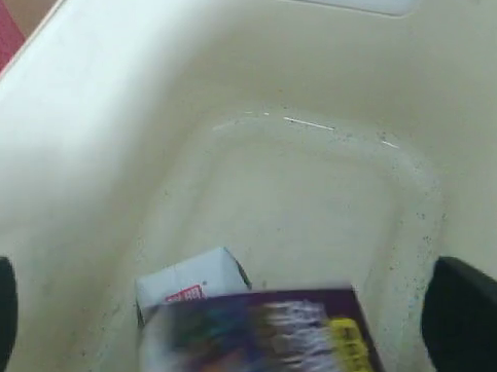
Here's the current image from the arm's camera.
Query: Is the circle bin located at 322,105 on the gripper's right or left side?
Result: right
Query: how far ahead along the gripper direction is the circle bin located at 322,105
Answer in inches. Number only.
Result: 7.8
